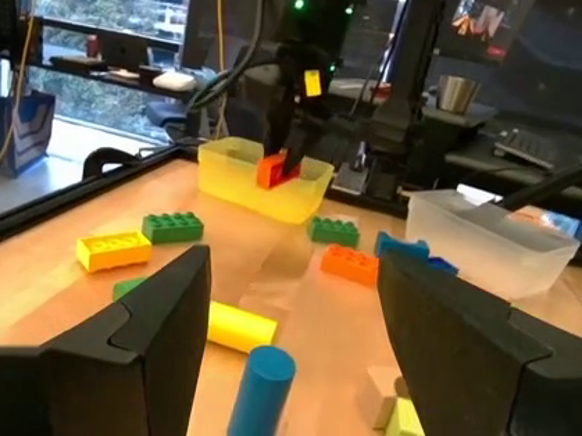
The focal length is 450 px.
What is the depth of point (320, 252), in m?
0.560
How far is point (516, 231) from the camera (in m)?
0.625
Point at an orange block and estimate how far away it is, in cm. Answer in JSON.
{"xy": [352, 264], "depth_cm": 50.2}
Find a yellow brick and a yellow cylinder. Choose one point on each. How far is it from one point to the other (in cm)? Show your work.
Yellow brick: pixel (104, 250), depth ≈ 42.5 cm
Yellow cylinder: pixel (240, 331), depth ≈ 34.8 cm
Gap across the image ≈ 13.9 cm
Depth gap = 42.5 - 34.8 = 7.7 cm
Total distance = √(gap across the image² + depth gap²) = √(13.9² + 7.7²) = 15.9 cm
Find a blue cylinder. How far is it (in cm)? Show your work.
Location: (268, 375)
Opposite edges: (240, 387), (284, 400)
Apparent size = √((284 - 240)² + (400 - 387)²) = 46 px
True size ≈ 2.6 cm
Depth = focal length · true size / apparent size = 450 · 2.6 / 46 = 25.4 cm
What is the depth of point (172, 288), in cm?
8.0
